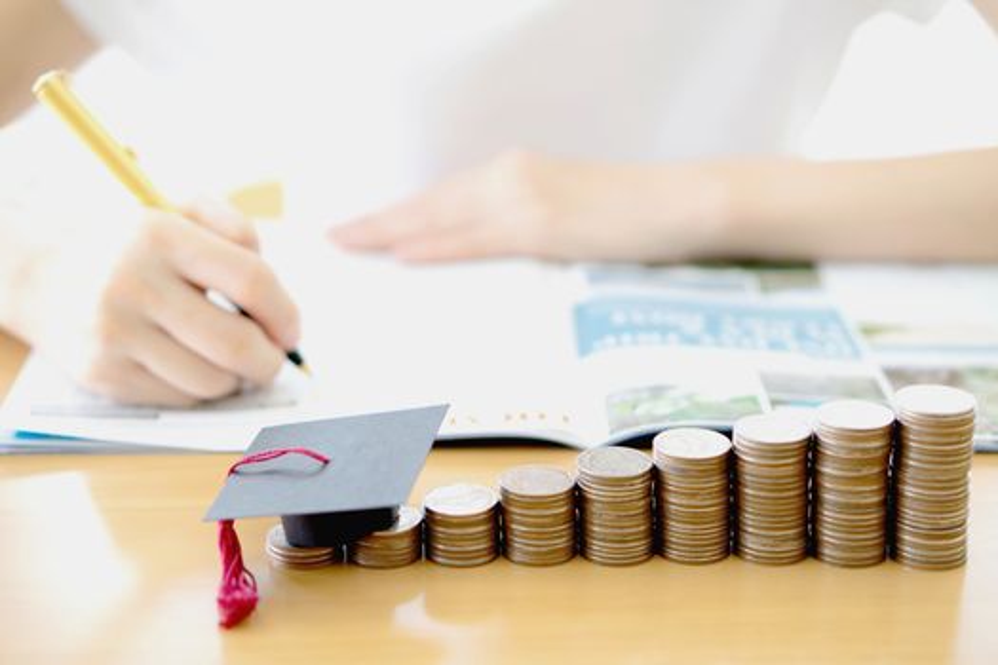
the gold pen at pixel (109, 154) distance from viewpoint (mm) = 826
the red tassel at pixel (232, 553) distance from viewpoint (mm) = 677
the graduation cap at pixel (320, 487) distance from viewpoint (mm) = 675
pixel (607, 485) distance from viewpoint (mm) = 687
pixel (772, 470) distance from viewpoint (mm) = 682
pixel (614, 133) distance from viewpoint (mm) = 1078
